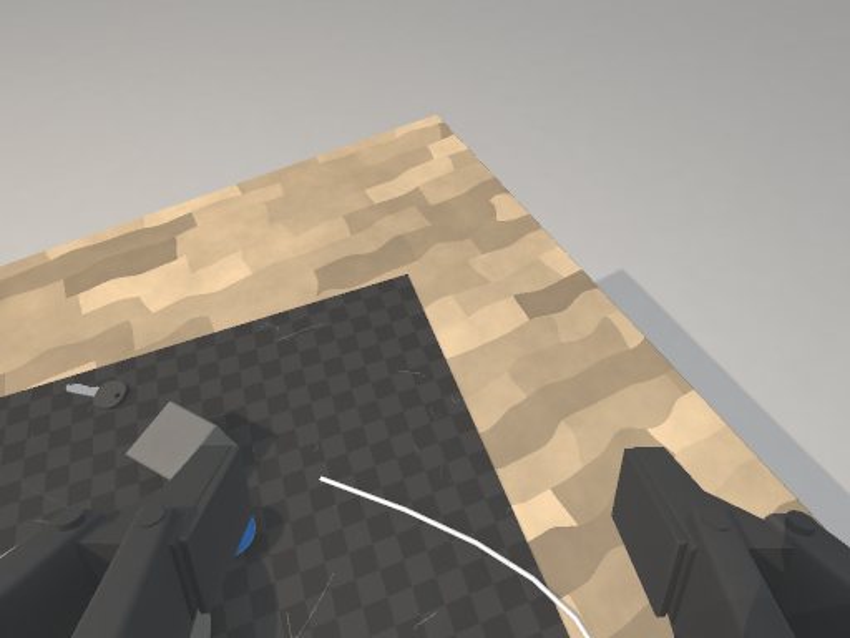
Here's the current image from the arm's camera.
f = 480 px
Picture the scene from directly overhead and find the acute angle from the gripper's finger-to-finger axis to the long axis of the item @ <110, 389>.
11°
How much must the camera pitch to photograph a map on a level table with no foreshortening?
34°
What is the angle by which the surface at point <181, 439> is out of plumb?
90°
